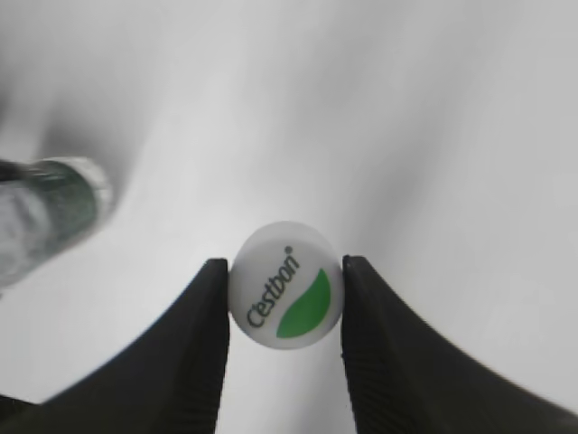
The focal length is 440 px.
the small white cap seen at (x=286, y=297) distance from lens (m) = 0.116
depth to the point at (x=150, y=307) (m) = 0.304
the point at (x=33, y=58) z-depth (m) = 0.275
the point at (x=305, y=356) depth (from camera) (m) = 0.314
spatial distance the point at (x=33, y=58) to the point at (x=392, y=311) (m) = 0.280
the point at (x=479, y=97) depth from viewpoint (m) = 0.284
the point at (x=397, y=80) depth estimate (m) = 0.281
